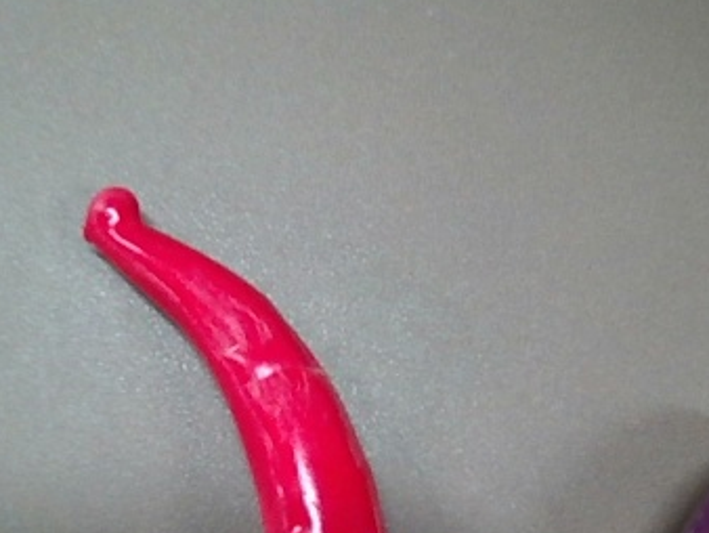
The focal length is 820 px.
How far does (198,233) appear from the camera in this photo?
17.0 centimetres

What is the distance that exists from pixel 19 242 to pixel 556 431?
0.12m

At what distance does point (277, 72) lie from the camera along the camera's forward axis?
180 millimetres

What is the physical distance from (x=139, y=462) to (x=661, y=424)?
0.354 ft

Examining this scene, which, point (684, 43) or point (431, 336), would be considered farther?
point (684, 43)

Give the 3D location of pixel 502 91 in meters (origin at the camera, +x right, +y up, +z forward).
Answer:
(0.033, 0.038, 0.183)

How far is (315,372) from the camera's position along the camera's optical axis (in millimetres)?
157

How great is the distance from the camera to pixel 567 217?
0.18 m

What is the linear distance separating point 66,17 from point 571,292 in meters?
0.12

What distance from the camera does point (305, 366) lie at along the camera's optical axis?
156mm

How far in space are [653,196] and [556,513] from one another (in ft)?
0.24

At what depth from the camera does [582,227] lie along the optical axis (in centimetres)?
17.7

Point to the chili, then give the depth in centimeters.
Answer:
(307,483), 14.5 centimeters

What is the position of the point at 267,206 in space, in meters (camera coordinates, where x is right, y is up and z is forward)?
(-0.018, 0.012, 0.173)

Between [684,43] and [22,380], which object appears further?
[684,43]

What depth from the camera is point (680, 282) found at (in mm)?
176

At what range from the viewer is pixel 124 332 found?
16.4 centimetres
